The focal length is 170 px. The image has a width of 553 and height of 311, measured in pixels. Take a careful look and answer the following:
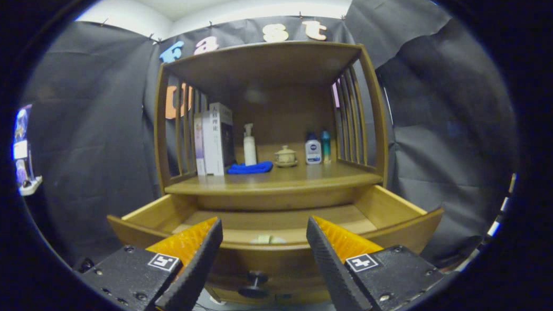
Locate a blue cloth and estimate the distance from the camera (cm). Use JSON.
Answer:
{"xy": [250, 168], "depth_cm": 55.3}

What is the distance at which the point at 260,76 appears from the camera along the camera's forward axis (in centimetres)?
55.1

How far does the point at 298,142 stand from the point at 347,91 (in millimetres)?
296

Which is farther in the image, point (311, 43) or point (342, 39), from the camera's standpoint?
point (342, 39)

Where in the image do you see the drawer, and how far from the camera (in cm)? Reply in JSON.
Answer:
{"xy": [273, 224], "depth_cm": 37.6}

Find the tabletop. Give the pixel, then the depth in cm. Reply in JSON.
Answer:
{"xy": [295, 177], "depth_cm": 46.2}

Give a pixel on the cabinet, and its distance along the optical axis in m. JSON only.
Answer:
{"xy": [268, 119], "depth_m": 0.662}

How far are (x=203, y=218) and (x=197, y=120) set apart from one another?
0.35m

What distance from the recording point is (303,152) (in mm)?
670

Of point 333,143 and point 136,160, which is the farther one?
point 136,160

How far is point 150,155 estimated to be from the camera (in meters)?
0.99

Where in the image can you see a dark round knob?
(256, 279)

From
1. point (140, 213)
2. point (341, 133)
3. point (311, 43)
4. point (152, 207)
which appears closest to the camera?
point (140, 213)

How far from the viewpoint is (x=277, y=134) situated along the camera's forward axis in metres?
0.67

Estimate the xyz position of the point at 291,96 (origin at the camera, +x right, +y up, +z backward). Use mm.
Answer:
(64, 274, -651)

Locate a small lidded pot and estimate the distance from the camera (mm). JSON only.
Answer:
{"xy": [286, 156], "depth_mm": 602}

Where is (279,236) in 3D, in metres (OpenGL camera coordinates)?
(0.009, -0.197, -0.324)

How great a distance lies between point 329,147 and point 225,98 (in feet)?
1.59

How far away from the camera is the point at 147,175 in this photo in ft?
3.27

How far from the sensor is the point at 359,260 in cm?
6.5

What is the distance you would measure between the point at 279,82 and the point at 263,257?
64.5 cm

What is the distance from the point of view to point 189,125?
0.51 metres

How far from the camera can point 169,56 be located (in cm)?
92.5
